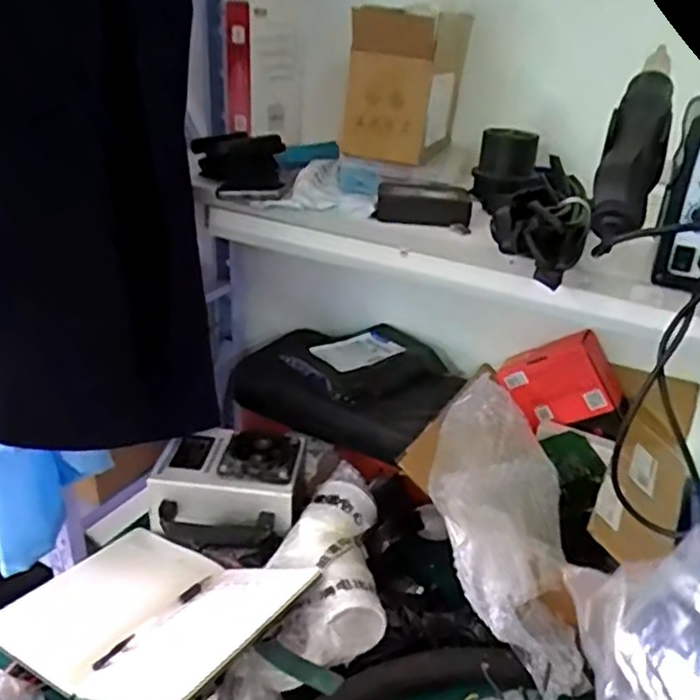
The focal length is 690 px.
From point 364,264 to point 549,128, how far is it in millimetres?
369

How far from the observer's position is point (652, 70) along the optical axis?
613mm

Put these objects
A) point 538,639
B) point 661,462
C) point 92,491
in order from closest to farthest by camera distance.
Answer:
point 538,639 → point 661,462 → point 92,491

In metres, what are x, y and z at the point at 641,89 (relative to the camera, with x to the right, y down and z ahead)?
(0.249, -0.222, 0.592)

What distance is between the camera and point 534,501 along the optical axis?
2.438 feet

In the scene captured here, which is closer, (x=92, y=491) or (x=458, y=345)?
(x=92, y=491)

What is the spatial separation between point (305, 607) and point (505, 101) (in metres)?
0.655

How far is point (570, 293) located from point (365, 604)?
359 millimetres

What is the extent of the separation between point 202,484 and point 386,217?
0.382 meters

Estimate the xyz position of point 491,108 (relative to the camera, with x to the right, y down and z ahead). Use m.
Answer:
(0.183, -0.311, 0.895)

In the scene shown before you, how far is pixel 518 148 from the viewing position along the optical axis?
786mm

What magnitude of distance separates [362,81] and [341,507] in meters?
0.470

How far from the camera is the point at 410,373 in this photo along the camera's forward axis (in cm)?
95.8

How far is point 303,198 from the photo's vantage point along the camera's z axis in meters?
0.722

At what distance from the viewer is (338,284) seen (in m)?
1.255

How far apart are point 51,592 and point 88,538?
363 millimetres

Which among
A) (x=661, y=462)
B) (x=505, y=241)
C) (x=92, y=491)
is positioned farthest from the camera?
(x=92, y=491)

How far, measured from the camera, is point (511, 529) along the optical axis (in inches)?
26.87

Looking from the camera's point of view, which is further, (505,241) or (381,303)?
(381,303)

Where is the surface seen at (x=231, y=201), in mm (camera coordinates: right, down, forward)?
(-128, -160, 747)

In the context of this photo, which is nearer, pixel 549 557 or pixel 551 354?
pixel 549 557

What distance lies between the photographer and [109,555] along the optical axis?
80.1 centimetres

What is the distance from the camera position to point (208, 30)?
999mm
